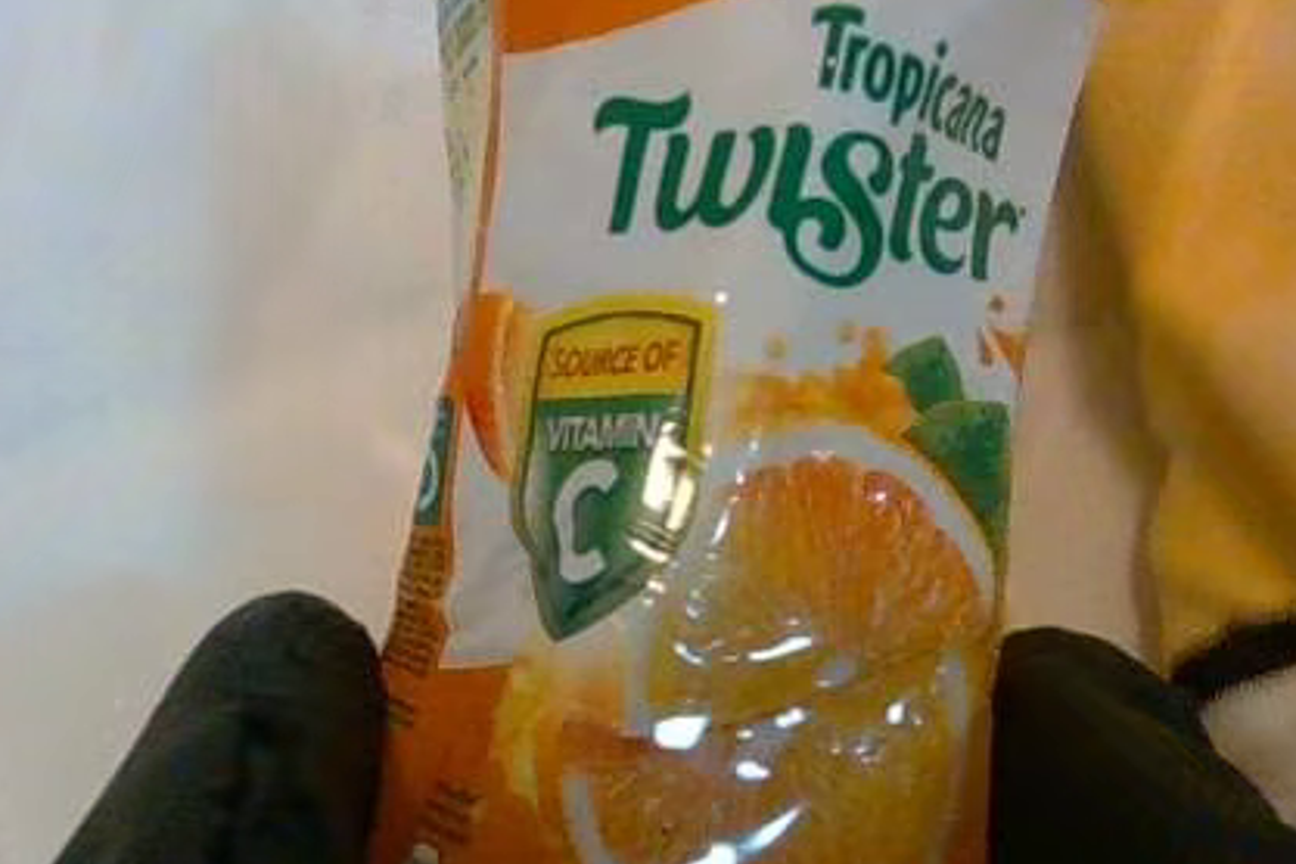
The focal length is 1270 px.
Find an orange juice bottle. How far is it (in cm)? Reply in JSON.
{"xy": [766, 69], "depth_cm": 7.7}
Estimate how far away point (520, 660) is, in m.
0.077
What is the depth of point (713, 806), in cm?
7.4
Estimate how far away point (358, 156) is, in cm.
13.7
